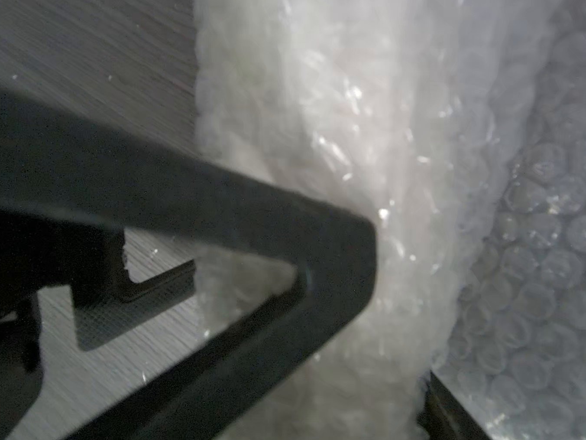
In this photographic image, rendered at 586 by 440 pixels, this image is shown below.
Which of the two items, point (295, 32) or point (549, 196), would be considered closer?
point (295, 32)

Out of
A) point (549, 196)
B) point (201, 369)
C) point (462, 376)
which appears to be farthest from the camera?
point (462, 376)

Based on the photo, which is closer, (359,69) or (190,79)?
(359,69)

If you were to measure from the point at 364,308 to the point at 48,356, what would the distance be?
210 mm

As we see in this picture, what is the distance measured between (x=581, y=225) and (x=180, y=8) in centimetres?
16.9

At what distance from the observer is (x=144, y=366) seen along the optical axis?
16.1 centimetres

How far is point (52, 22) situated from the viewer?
0.161 meters

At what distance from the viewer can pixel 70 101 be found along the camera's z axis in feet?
0.532

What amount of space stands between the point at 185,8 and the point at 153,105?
0.043 meters

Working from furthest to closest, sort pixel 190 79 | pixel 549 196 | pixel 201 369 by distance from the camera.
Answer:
pixel 190 79 > pixel 549 196 > pixel 201 369

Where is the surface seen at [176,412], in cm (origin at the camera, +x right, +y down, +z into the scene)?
(-1.7, 2.6, 4.5)

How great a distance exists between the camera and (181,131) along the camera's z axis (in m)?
0.139

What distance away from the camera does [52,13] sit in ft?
0.528

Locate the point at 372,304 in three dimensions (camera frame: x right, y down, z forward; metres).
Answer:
(0.018, 0.018, 0.064)

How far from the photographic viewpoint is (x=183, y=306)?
0.488 ft

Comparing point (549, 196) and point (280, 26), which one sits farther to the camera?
point (549, 196)

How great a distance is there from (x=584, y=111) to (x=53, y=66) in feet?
0.753

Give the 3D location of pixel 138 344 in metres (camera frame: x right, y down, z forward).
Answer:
(-0.079, 0.060, 0.161)

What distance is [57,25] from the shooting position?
16.0 cm

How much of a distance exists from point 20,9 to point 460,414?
0.260 meters

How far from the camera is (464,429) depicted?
65 mm

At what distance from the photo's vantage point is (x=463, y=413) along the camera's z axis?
0.069 m
